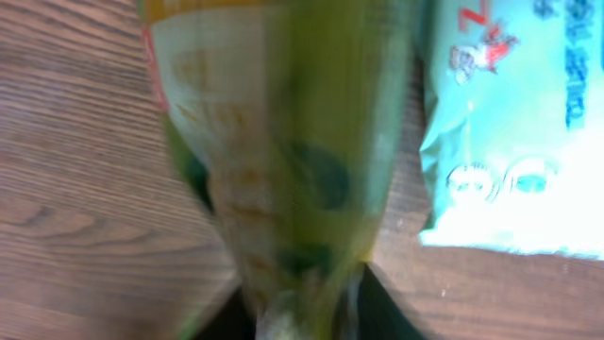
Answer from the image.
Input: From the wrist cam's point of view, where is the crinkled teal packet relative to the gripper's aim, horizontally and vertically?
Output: Jog 59 mm to the right and 40 mm up.
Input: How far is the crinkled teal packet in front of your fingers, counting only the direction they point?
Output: About 8 mm along the axis.
